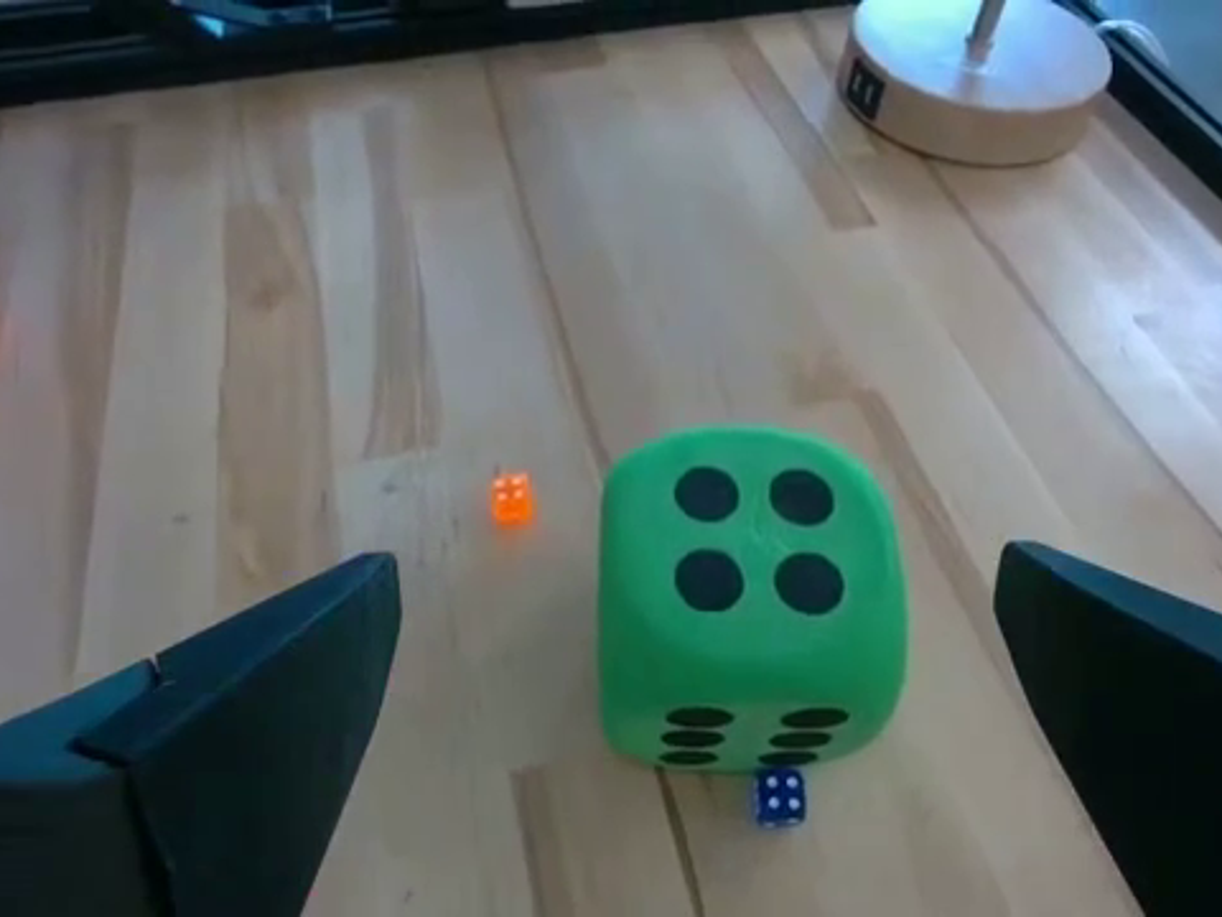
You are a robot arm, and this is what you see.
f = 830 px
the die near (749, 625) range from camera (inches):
7.8
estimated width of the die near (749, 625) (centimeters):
7.7
